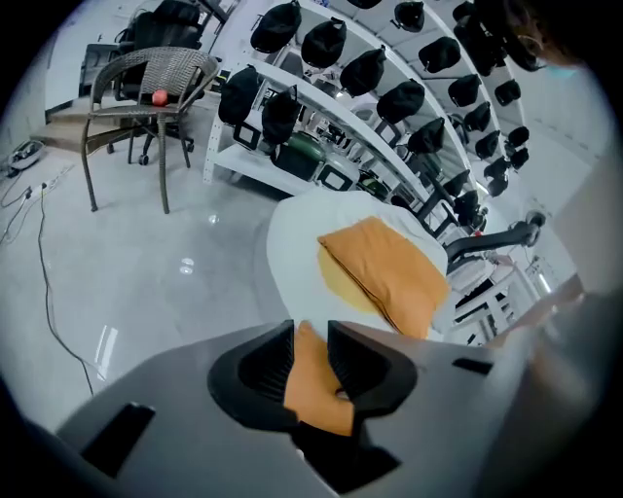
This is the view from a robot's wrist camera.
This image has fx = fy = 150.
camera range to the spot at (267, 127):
19.6 inches
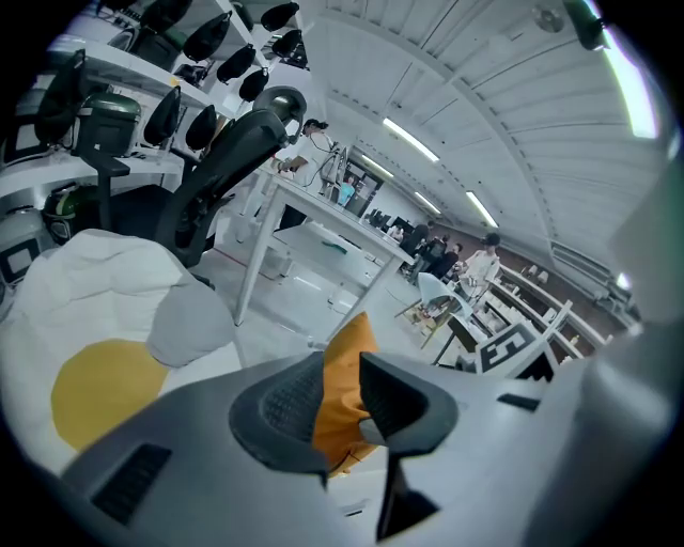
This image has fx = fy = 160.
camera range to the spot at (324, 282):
69.1 inches
